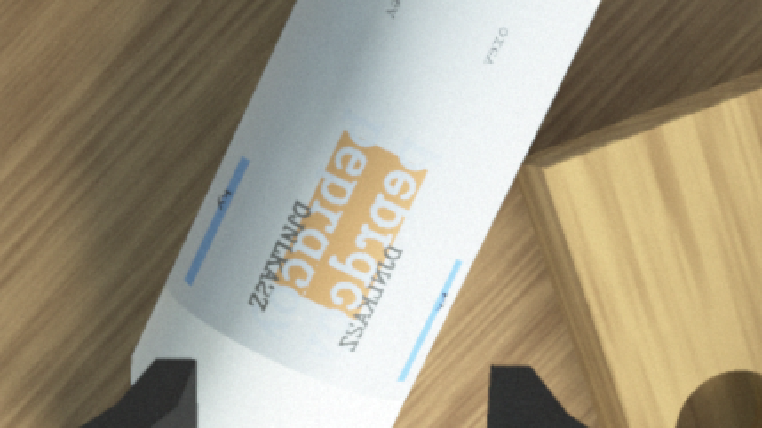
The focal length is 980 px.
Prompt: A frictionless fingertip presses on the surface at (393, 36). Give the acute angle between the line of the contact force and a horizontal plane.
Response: 71 degrees

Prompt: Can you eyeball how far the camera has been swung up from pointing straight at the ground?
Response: 8 degrees

